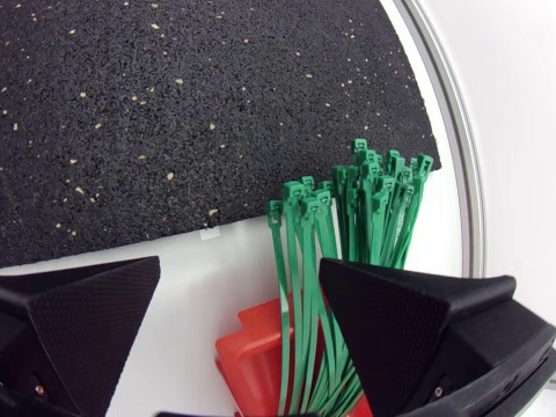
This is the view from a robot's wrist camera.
pixel (198, 14) to pixel (71, 202) depth separation: 39 mm
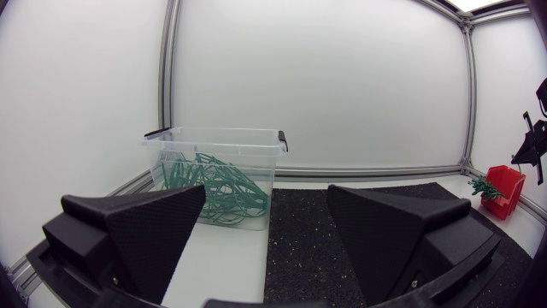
pixel (310, 213) to pixel (261, 277) depth separation: 162 mm
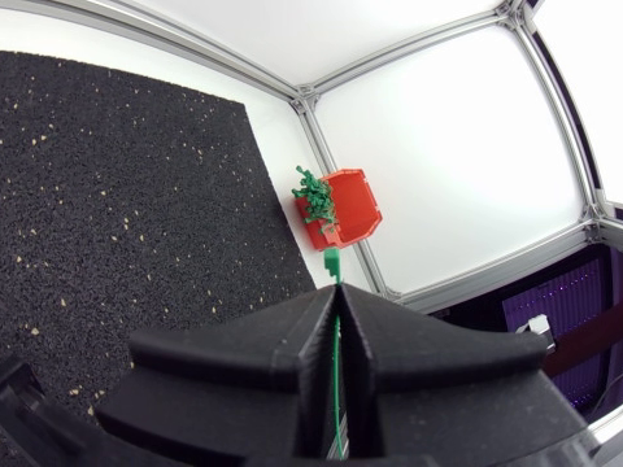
pixel (544, 280) to pixel (460, 266) depth separation: 1228 mm
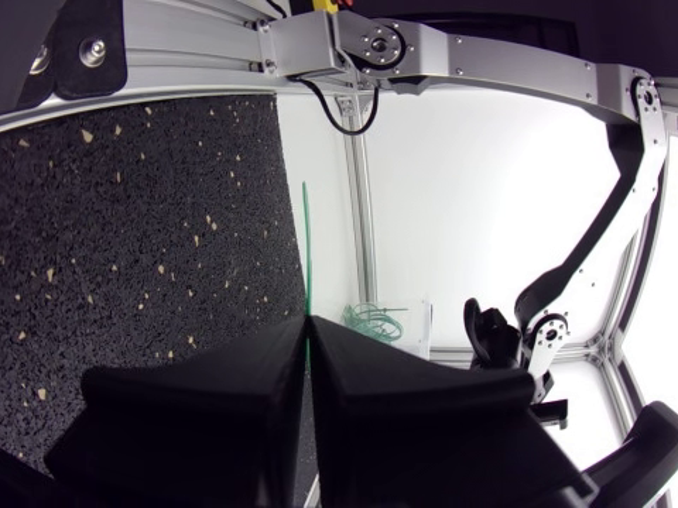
pixel (281, 287) to pixel (271, 59) depth separation: 105 mm
